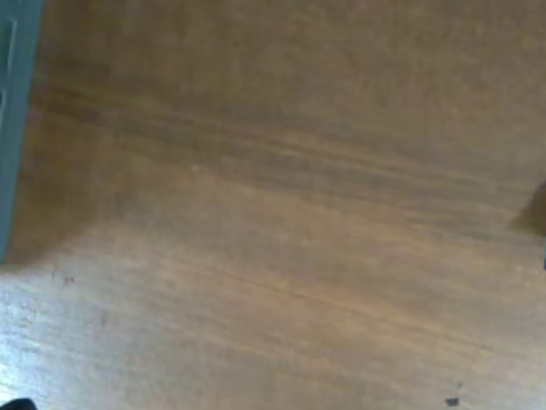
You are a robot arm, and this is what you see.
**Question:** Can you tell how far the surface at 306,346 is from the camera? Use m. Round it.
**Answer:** 0.37 m.

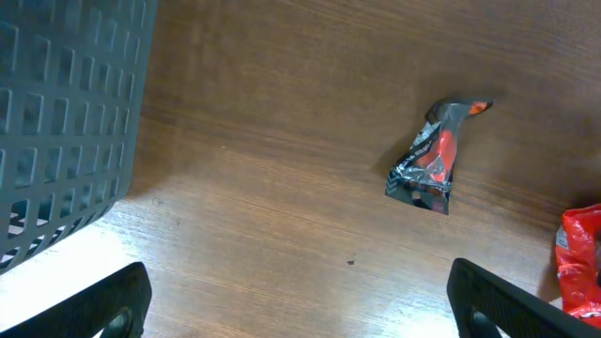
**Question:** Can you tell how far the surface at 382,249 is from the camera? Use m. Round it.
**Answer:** 0.37 m.

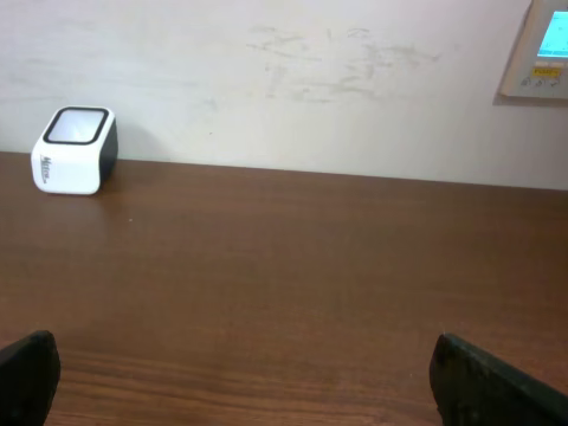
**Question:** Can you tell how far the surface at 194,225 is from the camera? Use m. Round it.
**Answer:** 0.46 m.

